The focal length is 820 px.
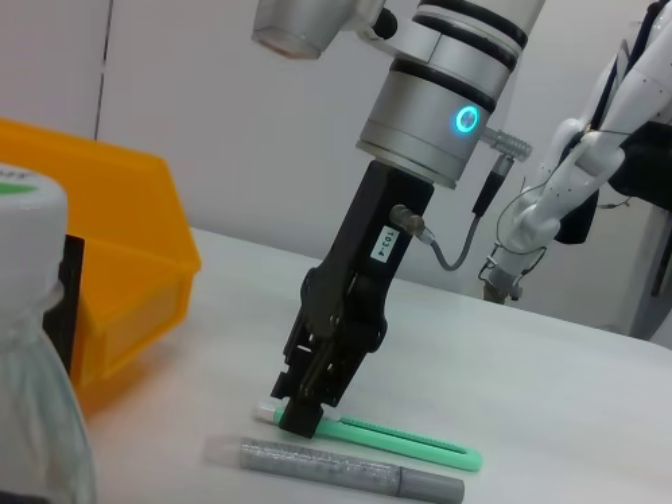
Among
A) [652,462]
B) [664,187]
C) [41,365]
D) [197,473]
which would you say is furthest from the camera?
[664,187]

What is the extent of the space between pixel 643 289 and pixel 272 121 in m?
1.463

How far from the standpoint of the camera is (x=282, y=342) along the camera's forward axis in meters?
0.572

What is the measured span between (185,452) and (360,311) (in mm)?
113

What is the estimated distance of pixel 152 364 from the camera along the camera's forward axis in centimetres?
49.7

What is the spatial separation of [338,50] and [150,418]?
46.6cm

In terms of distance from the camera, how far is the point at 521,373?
0.609 meters

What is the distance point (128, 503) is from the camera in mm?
357

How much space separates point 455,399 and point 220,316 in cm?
18.0

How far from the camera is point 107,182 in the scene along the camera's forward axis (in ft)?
1.628

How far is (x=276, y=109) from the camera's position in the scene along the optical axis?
813 millimetres

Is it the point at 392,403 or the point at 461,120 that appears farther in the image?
the point at 392,403

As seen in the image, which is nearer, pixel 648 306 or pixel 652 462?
pixel 652 462

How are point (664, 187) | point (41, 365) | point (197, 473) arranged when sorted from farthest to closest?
point (664, 187) > point (197, 473) > point (41, 365)

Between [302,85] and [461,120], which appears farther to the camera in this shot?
[302,85]

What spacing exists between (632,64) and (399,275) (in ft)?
4.445

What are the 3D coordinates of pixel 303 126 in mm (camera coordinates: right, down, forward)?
(-32, -124, 812)

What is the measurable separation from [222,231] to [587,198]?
4.124 feet

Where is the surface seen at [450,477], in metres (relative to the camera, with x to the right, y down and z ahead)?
(0.057, 0.114, 0.415)

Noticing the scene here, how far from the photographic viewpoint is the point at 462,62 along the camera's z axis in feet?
1.329

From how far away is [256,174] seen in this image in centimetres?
83.1

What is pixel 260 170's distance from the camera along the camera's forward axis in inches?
32.67

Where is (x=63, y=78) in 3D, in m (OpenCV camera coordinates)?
(-0.255, -0.162, 0.766)
